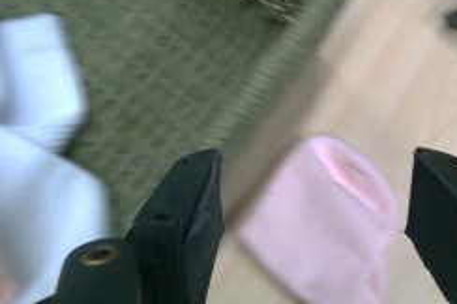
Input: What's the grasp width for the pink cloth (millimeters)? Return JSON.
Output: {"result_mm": 92}
